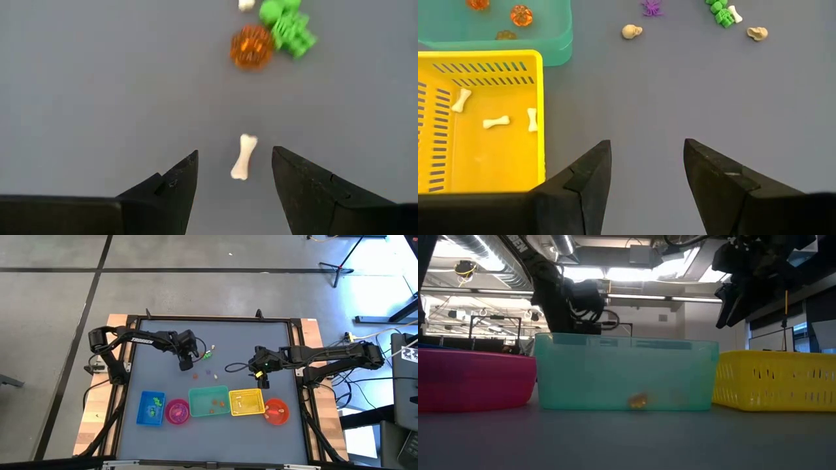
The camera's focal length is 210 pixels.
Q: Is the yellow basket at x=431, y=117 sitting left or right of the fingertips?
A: Left
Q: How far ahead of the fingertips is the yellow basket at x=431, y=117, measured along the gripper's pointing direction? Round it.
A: 0.08 m
